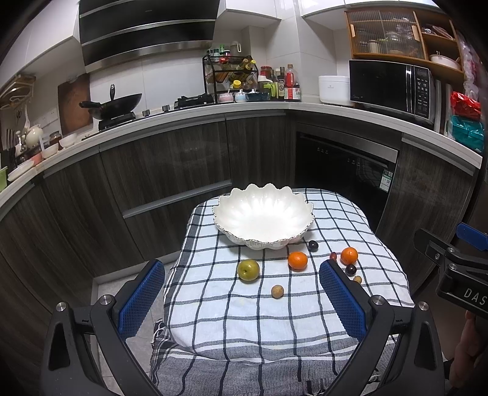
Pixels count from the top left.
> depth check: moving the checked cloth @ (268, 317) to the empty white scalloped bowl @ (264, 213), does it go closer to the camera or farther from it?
farther
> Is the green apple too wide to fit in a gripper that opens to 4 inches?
No
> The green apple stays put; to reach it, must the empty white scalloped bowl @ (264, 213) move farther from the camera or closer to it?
closer
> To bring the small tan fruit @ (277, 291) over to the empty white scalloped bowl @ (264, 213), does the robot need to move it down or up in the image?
up
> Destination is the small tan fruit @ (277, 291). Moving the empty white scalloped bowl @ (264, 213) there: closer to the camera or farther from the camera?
closer
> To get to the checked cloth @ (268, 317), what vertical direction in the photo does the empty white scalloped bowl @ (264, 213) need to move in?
down
